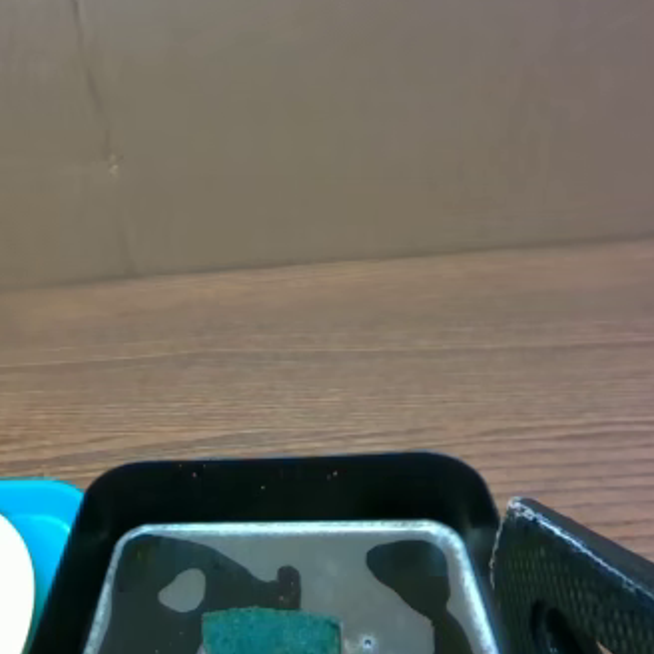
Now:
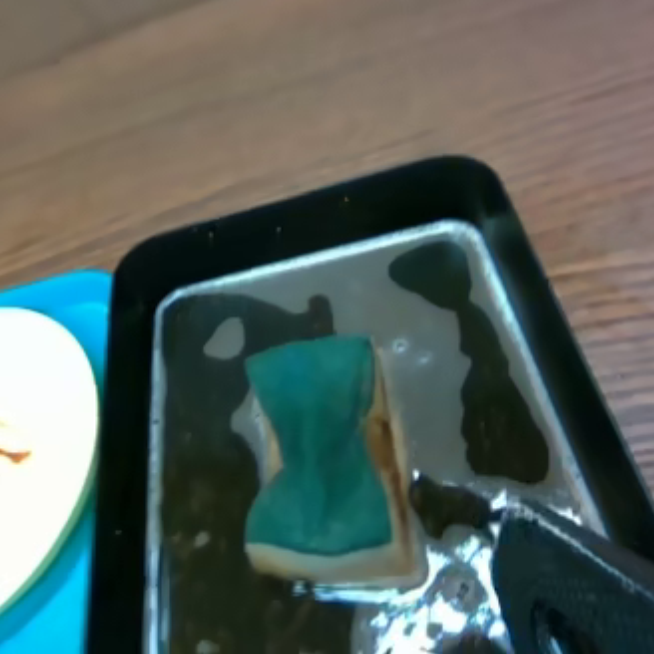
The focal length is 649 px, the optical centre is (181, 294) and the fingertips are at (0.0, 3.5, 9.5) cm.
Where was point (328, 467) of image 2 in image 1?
out of view
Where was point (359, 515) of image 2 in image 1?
out of view
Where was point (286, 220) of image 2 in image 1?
[271, 481]
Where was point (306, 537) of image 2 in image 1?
out of view
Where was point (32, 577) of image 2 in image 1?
out of view
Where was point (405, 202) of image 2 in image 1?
[392, 492]
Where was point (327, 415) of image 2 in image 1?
out of view
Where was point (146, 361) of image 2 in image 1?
[94, 593]
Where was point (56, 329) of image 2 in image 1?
[11, 535]
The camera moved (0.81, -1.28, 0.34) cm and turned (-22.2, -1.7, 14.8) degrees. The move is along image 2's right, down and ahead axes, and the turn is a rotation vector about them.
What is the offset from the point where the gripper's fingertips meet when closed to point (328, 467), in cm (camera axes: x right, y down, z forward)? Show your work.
Same point in image 1: out of view, so can't triangulate
Depth by eye ≈ 24.2 cm
Right of the camera = (x - centre x) * depth / focal length = (328 - 181) * 24.2 / 649 = 5.5 cm
Down from the camera = (y - centre y) * depth / focal length = (467 - 294) * 24.2 / 649 = 6.5 cm
From the fingertips = (right, down, depth) - fingertips = (5.5, 6.5, 24.2) - (0.0, 3.5, 9.5) = (5.5, 3.0, 14.7) cm
If I closed now, would that point be between the fingertips? no
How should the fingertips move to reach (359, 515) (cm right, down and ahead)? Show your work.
Same point in image 1: out of view, so can't triangulate
Depth by eye ≈ 22.6 cm
Right of the camera = (x - centre x) * depth / focal length = (359 - 181) * 22.6 / 649 = 6.2 cm
Down from the camera = (y - centre y) * depth / focal length = (515 - 294) * 22.6 / 649 = 7.7 cm
From the fingertips = (right, down, depth) - fingertips = (6.2, 7.7, 22.6) - (0.0, 3.5, 9.5) = (6.2, 4.2, 13.1) cm
If I closed now, would that point be between the fingertips? no
